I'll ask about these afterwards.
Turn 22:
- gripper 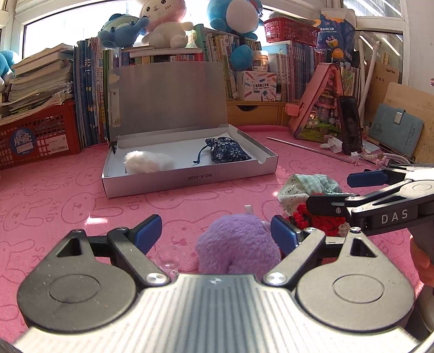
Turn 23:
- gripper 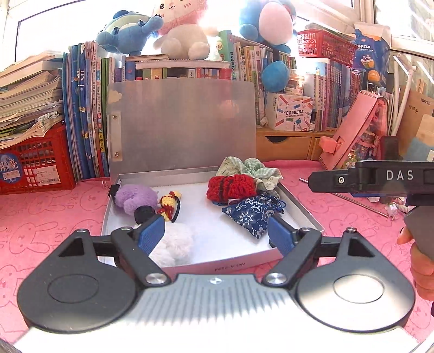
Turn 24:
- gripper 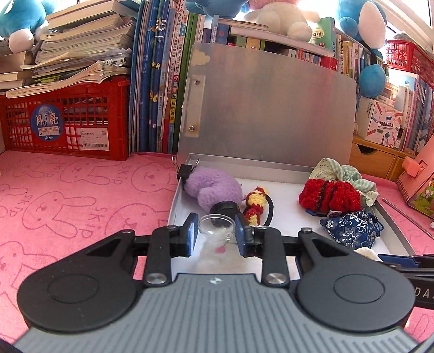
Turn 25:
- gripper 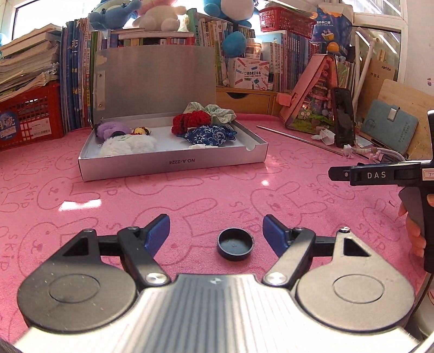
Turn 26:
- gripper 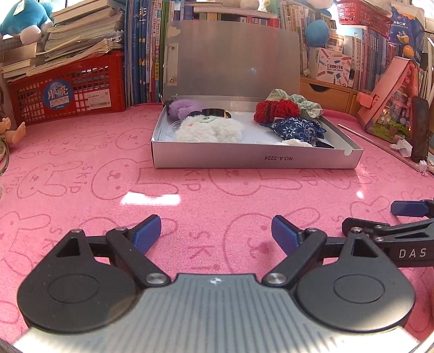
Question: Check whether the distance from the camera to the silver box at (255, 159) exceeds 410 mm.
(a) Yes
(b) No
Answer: (b)

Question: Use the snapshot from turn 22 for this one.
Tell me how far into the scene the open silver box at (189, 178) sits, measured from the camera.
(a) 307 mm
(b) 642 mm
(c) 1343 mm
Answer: (a)

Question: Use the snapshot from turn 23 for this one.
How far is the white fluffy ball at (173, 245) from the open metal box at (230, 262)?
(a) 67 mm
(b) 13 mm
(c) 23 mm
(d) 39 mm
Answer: (a)

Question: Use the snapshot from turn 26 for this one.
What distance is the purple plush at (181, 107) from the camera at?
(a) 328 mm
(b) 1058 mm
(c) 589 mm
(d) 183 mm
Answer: (a)

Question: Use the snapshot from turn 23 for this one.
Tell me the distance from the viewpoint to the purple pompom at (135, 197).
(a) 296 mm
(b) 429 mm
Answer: (a)

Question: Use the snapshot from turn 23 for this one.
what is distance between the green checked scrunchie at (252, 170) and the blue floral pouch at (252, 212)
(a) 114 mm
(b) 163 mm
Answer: (a)

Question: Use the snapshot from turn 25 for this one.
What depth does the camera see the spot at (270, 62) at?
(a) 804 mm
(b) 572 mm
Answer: (b)

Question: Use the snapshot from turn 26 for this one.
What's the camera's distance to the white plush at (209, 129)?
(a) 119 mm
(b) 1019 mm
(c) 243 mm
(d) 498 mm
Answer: (c)

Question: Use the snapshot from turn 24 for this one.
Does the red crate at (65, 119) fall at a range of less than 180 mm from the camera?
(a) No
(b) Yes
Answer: (a)

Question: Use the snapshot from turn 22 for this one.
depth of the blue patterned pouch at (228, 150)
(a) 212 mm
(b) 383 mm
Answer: (b)

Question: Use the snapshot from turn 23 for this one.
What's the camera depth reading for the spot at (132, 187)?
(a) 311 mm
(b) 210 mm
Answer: (a)

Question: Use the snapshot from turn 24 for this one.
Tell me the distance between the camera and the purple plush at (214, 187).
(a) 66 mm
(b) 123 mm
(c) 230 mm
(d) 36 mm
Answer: (c)

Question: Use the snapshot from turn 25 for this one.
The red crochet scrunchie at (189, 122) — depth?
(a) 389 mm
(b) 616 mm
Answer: (a)

